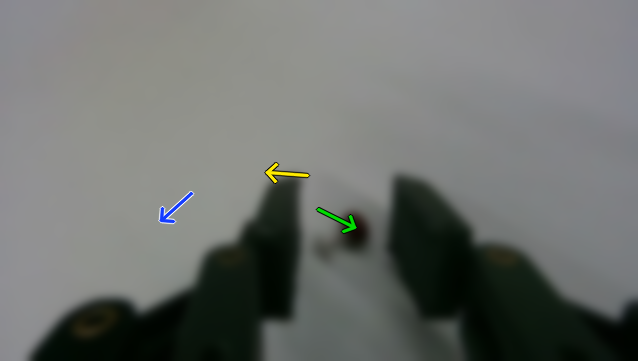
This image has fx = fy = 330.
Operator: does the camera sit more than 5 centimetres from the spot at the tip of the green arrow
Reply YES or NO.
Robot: YES.
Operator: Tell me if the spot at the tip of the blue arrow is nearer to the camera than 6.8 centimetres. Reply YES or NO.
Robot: NO.
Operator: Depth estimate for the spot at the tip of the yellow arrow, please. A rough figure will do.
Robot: 14 centimetres.
